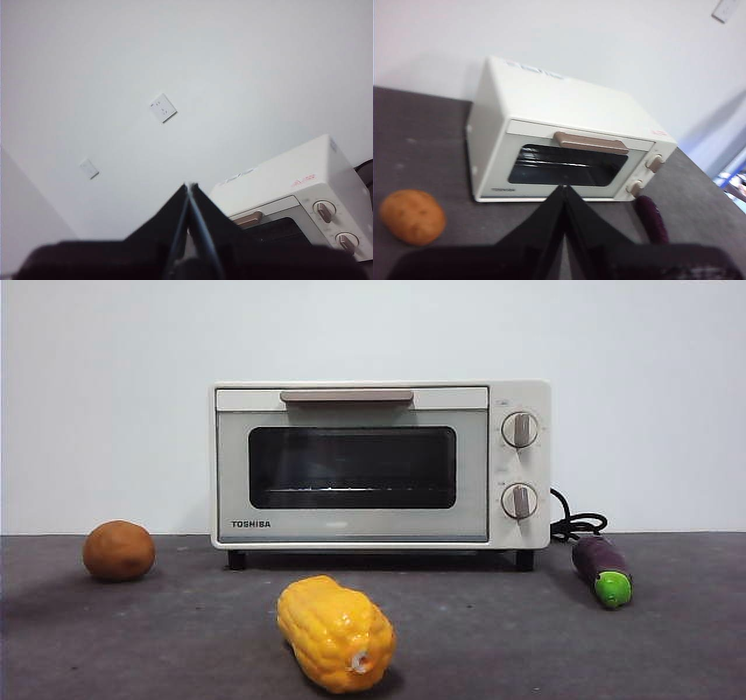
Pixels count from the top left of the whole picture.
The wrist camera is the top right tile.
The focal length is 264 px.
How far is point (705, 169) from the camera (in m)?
1.65
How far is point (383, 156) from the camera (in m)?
0.47
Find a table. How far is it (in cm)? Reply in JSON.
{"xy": [414, 140], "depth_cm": 53.0}
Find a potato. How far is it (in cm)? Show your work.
Location: (413, 216)
Edge pixels: (393, 192), (433, 240)
Size in pixels = sqrt((433 - 393)**2 + (240 - 192)**2) = 62 px
Physical size ~ 8.8 cm
Depth = focal length * physical size / size in pixels = 264 * 8.8 / 62 = 37.5 cm
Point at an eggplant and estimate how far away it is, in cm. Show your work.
Location: (653, 219)
Edge pixels: (642, 224), (661, 215)
Size in pixels = sqrt((661 - 642)**2 + (224 - 215)**2) = 21 px
Physical size ~ 4.6 cm
Depth = focal length * physical size / size in pixels = 264 * 4.6 / 21 = 57.8 cm
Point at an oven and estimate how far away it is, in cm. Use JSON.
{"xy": [565, 140], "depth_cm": 38.4}
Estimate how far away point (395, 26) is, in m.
0.56
